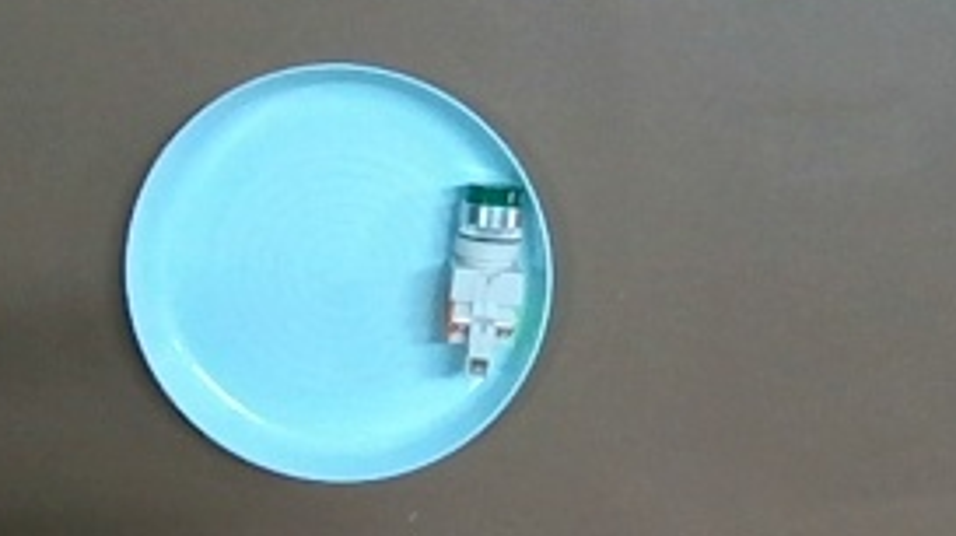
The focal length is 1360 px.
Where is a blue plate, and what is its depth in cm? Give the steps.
Location: (295, 211)
Opposite edges: (127, 273), (551, 273)
Size in pixels = 551 - 127 = 424 px
Real size ≈ 18.4 cm
Depth = focal length × real size / size in pixels = 1360 × 18.4 / 424 = 59.0 cm
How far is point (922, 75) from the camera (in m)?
0.587
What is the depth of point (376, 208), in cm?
59.2
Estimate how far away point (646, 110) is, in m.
0.588
